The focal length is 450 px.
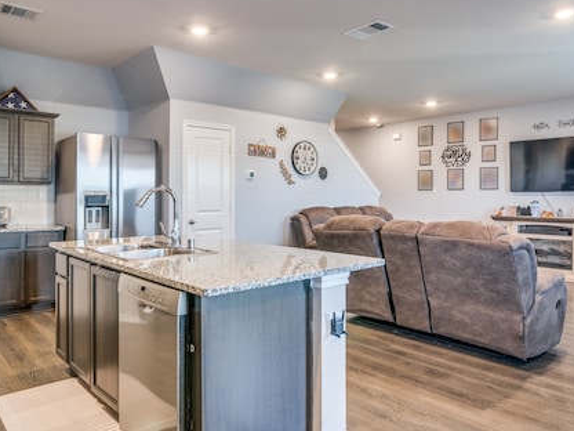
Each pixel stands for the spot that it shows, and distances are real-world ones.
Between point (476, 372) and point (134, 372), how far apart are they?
2.38 meters

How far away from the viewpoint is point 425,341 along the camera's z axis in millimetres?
3888

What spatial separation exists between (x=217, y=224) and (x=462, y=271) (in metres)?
3.22

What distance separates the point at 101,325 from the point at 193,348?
1.02 meters

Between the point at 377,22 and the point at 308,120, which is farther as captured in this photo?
the point at 308,120

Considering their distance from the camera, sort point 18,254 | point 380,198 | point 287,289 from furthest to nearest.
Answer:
point 380,198
point 18,254
point 287,289

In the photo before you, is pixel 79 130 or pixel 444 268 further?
pixel 79 130

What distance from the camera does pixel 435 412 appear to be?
2.68 metres

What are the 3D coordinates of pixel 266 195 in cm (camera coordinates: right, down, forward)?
(-29, -29, 639)

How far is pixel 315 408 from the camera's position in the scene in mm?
2222

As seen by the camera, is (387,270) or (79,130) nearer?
(387,270)

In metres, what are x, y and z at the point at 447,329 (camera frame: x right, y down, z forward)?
(1.30, 0.92, 3.69)

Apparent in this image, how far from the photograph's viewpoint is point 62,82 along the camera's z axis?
5.14 meters

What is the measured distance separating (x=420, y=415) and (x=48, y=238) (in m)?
4.07

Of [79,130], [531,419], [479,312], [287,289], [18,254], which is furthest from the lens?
[79,130]

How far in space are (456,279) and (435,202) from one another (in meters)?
5.38

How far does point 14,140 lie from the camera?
15.5 feet

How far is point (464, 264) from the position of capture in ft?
11.2

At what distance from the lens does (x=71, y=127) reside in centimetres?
546

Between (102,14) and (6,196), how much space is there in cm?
255

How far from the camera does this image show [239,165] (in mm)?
6014

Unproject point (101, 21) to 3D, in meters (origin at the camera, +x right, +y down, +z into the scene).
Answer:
(-1.61, -1.68, 3.82)

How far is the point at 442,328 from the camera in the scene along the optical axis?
147 inches
